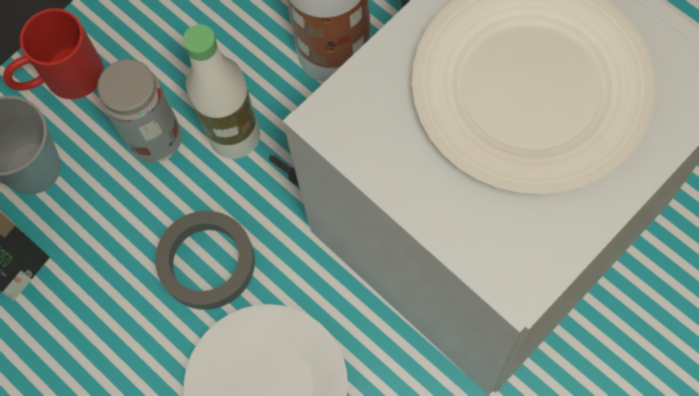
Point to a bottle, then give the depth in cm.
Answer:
[219,96], 106.7 cm

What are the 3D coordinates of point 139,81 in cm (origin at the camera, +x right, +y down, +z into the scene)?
(-21.5, -12.0, 108.5)

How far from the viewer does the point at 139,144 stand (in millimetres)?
1155

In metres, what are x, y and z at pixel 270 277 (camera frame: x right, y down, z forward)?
(-0.086, 0.087, 1.160)

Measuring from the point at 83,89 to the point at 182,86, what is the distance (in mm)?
114

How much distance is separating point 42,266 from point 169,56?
0.943 ft

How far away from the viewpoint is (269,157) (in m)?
1.204

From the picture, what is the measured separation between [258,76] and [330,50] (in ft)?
0.400

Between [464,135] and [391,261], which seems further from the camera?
[391,261]

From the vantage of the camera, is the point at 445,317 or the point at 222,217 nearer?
the point at 445,317

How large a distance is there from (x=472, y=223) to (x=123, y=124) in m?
0.432

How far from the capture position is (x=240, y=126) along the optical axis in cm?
113.9

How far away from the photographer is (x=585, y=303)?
1135 millimetres

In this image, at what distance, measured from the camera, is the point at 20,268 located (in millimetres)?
1132

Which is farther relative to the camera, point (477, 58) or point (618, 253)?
point (618, 253)

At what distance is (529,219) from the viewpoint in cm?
85.2

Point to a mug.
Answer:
(53,45)

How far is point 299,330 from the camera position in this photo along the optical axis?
44.28 inches

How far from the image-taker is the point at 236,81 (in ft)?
3.523
